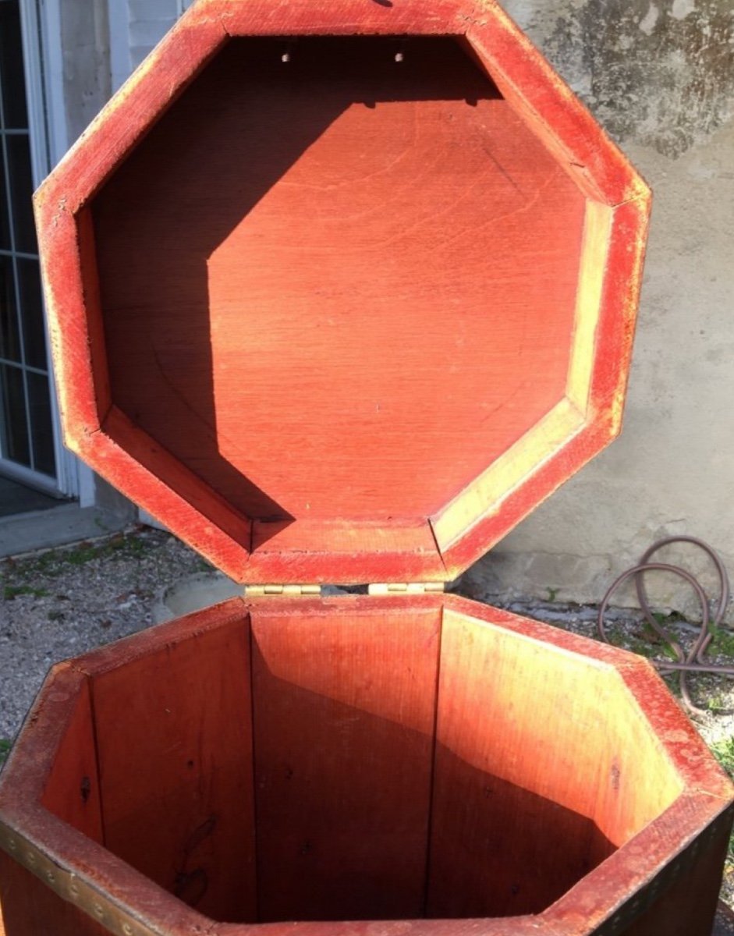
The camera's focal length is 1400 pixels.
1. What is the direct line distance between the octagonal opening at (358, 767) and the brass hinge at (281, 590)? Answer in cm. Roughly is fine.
about 13cm
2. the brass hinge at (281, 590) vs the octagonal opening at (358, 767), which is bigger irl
the octagonal opening
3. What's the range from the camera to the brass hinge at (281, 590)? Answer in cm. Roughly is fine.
about 87cm
